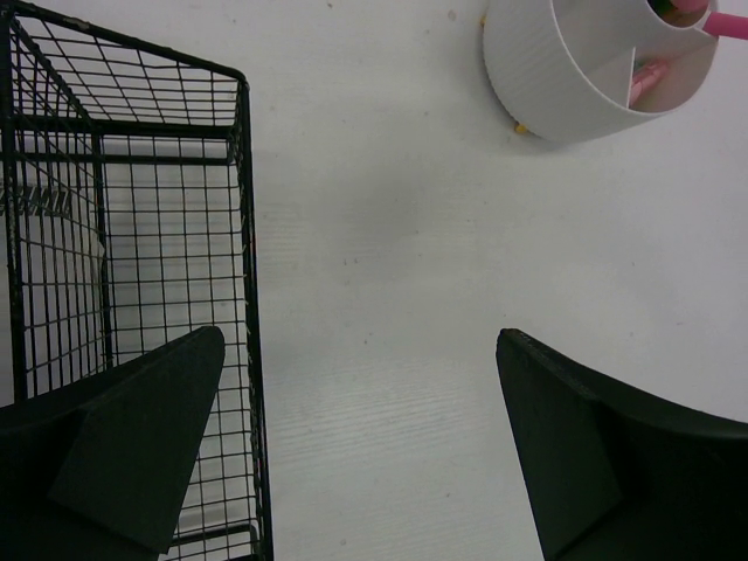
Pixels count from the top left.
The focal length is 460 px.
For the fingertips to be even with the white round divided holder seen at (559, 57), the arm must advance 8 inches.
Relative to my fingers, the white round divided holder seen at (559, 57) is on my right.
